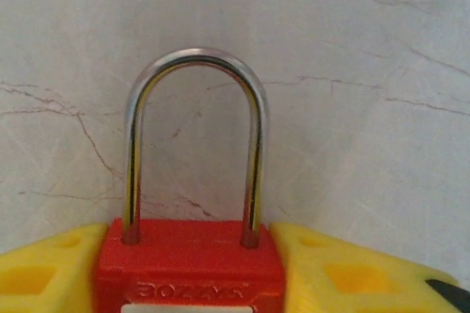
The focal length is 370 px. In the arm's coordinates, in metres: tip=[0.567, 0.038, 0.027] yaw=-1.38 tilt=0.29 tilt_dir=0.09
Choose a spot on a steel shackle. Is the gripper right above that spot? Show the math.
Steel shackle: pixel (216, 59)
Where the gripper would land: (188, 243)
Error right in the image ≈ 0.006 m
Error up in the image ≈ 0.047 m
Image right, in the arm's axes = (cos(yaw), sin(yaw)) = (cos(-1.38), sin(-1.38)) = (0.190, -0.982)
Image up, in the arm's axes = (-sin(yaw), cos(yaw)) = (0.982, 0.190)
Move = error right × image right + error up × image up = 0.006 × (0.190, -0.982) + 0.047 × (0.982, 0.190) = (0.047, 0.003) m
Goal = tip + move = (0.567, 0.038) + (0.047, 0.003) = (0.614, 0.041) m
Distance to move = √(0.047² + 0.003²) = 0.047 m
Lined up (within 0.02 m)? 0.047 ≥ 0.02, so no
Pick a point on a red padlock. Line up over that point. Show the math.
Red padlock: pixel (185, 275)
Where the gripper would land: (188, 243)
Error right in the image ≈ -0.001 m
Error up in the image ≈ 0.006 m, after correcting for the viewing angle (in raw pixels, the point is below the landing spot)
Image right, in the arm's axes = (cos(yaw), sin(yaw)) = (cos(-1.38), sin(-1.38)) = (0.190, -0.982)
Image up, in the arm's axes = (-sin(yaw), cos(yaw)) = (0.982, 0.190)
Move = error right × image right + error up × image up = -0.001 × (0.190, -0.982) + 0.006 × (0.982, 0.190) = (0.006, 0.002) m
Goal = tip + move = (0.567, 0.038) + (0.006, 0.002) = (0.573, 0.040) m
Distance to move = √(0.006² + 0.002²) = 0.006 m
Already lined up (within 0.02 m)? 0.006 < 0.02, so yes
